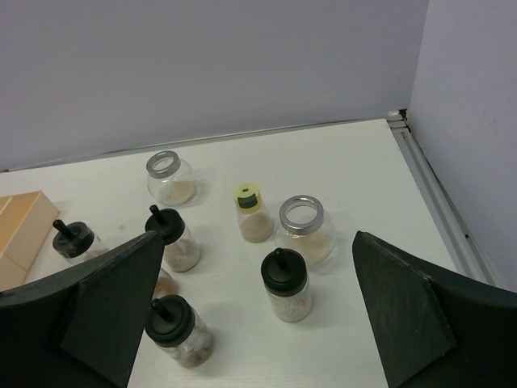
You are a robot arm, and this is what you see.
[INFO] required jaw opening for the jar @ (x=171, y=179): 97 mm.
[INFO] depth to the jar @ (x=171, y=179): 646 mm.
